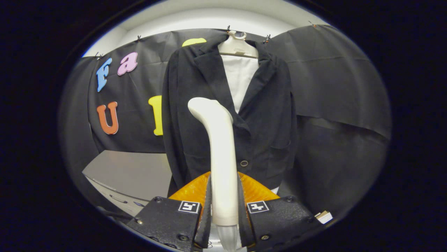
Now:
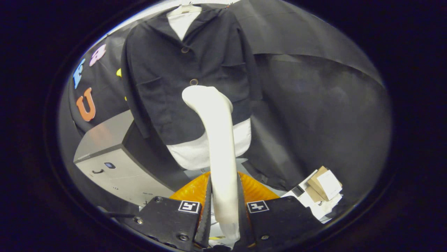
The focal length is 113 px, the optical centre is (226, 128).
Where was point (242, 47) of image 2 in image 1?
[291, 118]
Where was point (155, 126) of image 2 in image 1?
hidden
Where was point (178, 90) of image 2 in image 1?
hidden
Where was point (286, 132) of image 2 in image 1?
[304, 187]
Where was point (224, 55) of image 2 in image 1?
[275, 131]
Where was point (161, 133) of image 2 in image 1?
hidden
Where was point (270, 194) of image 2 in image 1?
on the gripper
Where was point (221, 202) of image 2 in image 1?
moved
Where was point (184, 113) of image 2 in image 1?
hidden
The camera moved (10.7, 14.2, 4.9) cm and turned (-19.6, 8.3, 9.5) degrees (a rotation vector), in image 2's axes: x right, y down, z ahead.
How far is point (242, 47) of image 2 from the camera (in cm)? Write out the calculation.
In image 1: (291, 118)
Lens distortion: too large to triangulate
Estimated depth ≈ 30.5 cm
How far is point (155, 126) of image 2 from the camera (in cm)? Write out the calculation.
In image 1: hidden, so can't triangulate
Estimated depth ≈ 30.0 cm
